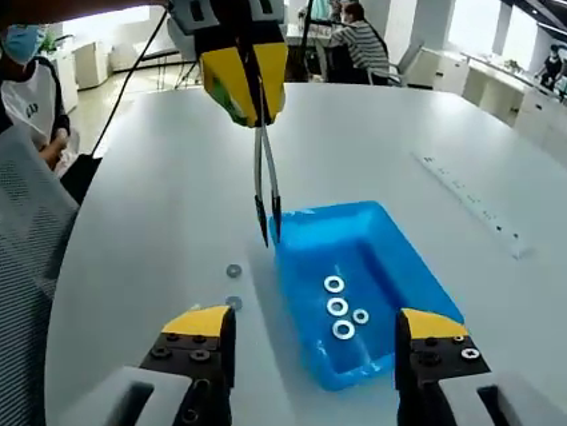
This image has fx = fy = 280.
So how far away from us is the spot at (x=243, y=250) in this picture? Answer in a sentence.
The z-distance from the camera to the spot at (x=243, y=250) is 305 mm.
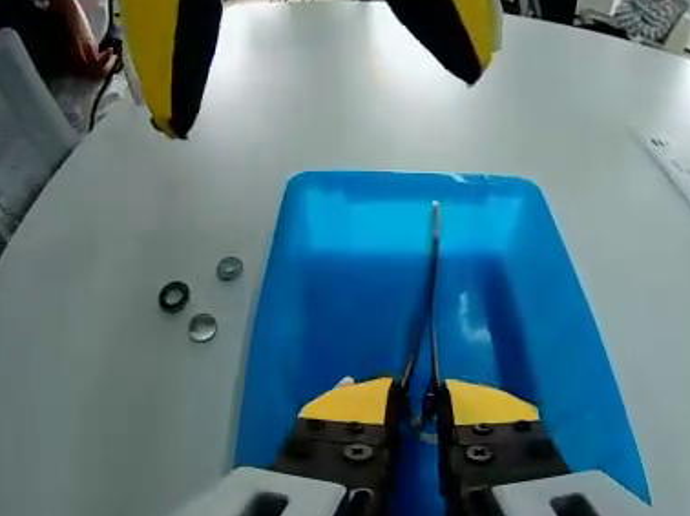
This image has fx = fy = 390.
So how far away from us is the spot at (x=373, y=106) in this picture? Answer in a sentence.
The z-distance from the camera to the spot at (x=373, y=106) is 328 mm.
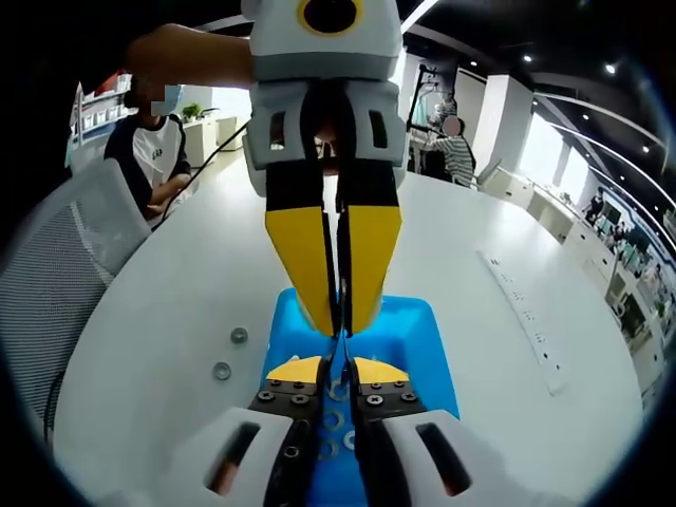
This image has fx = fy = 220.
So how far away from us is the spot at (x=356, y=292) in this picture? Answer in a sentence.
The z-distance from the camera to the spot at (x=356, y=292) is 78 mm.
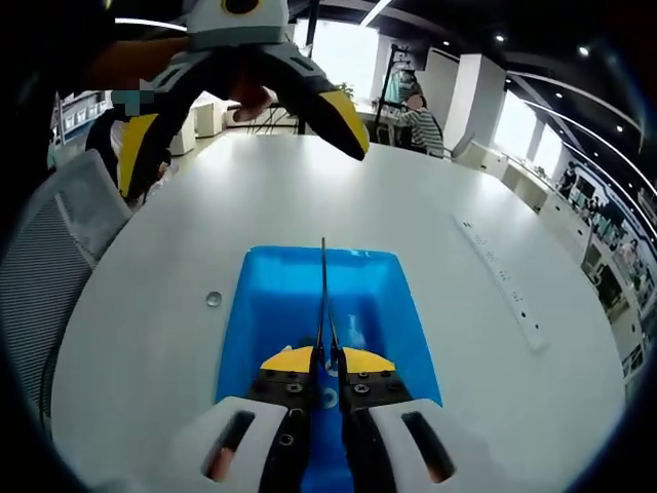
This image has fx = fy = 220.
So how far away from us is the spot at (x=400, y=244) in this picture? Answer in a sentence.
The z-distance from the camera to the spot at (x=400, y=244) is 276 mm.
